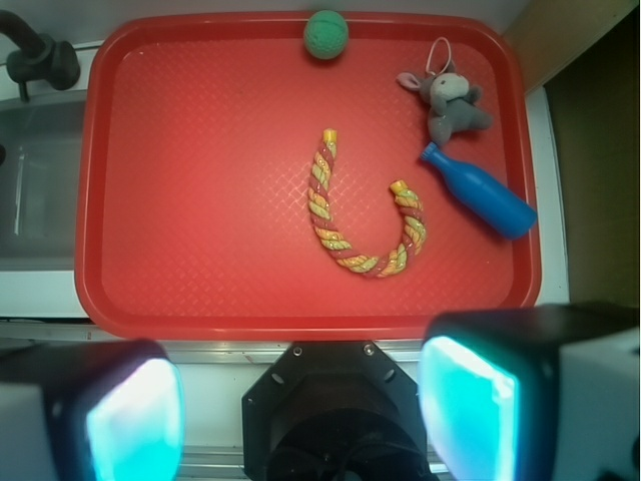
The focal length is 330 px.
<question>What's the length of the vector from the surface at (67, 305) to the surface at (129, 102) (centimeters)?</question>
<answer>The distance is about 20.5 cm.</answer>
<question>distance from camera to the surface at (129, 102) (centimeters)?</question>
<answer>The depth is 31.0 cm.</answer>
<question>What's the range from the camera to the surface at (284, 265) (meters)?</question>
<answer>0.298 m from the camera.</answer>
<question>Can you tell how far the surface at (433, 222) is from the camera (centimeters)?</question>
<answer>Looks like 30.4 cm.</answer>
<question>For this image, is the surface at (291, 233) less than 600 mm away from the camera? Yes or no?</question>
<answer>Yes.</answer>
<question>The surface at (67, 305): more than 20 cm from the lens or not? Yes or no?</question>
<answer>Yes.</answer>
